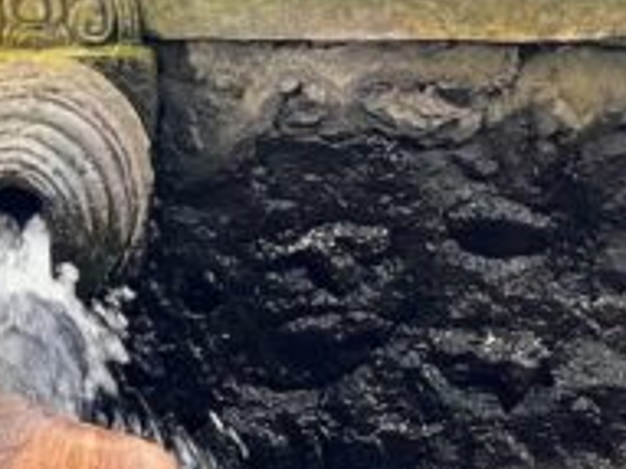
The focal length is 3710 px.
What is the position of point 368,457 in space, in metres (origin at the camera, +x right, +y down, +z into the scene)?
(0.13, 0.51, 8.46)

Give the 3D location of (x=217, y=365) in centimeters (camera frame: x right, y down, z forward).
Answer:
(-21, 30, 843)

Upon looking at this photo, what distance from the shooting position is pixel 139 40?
8082 millimetres

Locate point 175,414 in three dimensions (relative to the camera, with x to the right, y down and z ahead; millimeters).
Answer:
(-311, 407, 8427)

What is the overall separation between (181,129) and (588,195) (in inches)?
36.0

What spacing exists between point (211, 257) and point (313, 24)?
0.63m

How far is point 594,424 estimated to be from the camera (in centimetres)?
841

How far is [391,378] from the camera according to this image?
8420 mm

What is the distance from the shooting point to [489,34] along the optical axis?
804cm

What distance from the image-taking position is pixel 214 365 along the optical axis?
843cm

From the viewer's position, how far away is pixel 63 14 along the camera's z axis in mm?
7982

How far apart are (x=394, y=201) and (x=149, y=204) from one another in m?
0.59

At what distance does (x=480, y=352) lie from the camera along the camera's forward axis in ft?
27.5

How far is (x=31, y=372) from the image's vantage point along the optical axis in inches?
242

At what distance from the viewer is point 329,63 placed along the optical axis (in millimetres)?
8127
